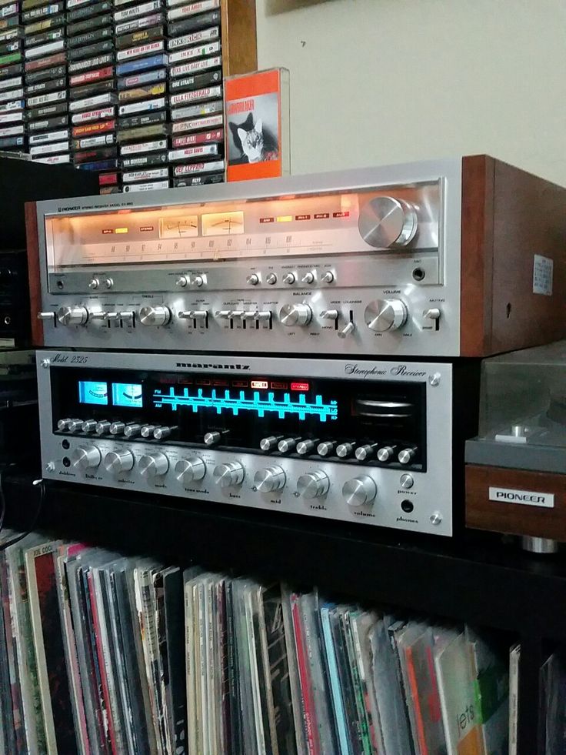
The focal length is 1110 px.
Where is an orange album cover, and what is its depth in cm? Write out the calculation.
Location: (258, 125)
Endpoints: (254, 178), (260, 71)
Size in pixels = √((260 − 254)² + (178 − 71)²) = 107 px
True size ≈ 10.7 cm
Depth = focal length × true size / size in pixels = 1110 × 10.7 / 107 = 111.0 cm
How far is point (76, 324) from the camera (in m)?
1.048
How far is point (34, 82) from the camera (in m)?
1.494
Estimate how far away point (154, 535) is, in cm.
100.4
